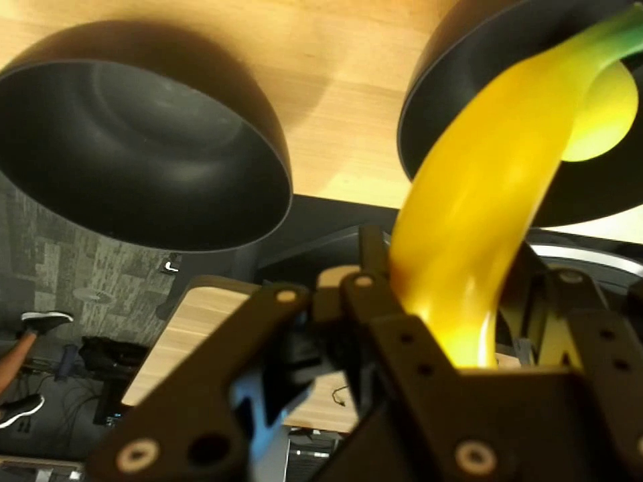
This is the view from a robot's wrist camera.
Prompt: Is the surface at (119, 270) or is the surface at (381, 436) the farther one from the camera?
Response: the surface at (119, 270)

Prompt: How far away from the viewer does the surface at (286, 167) sit? Roughly is fine.
Response: 0.27 metres

Prompt: Which of the surface at (565, 310) or the surface at (363, 125) is the shorter distance from the camera?
Response: the surface at (565, 310)

Prompt: How far back from the lens is the surface at (473, 212)? Roughly is fine.
Response: 0.13 metres

Prompt: Compute the depth of the surface at (158, 399) in camera coordinates. Roughly is fine.
Response: 0.09 metres

Prompt: How far apart, point to point, are the surface at (363, 125) and the surface at (158, 399)? Roughly is fine.
Response: 0.26 metres

Prompt: What is the Euclidean distance between the surface at (286, 167) and the surface at (119, 270)? Roughly is fine.
Response: 1.90 metres

